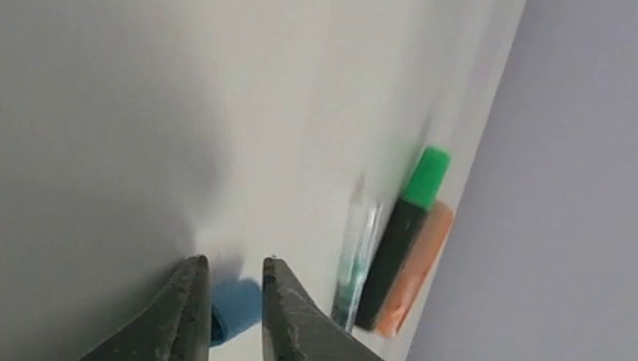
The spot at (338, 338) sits 9.6 centimetres from the camera.
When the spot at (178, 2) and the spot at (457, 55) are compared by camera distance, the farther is the spot at (457, 55).
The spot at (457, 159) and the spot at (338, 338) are 46.9 centimetres apart.
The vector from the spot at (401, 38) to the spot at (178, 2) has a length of 15.2 centimetres.
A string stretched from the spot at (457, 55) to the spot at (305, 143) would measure 21.0 centimetres.
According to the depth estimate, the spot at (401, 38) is 24.5 centimetres from the camera.
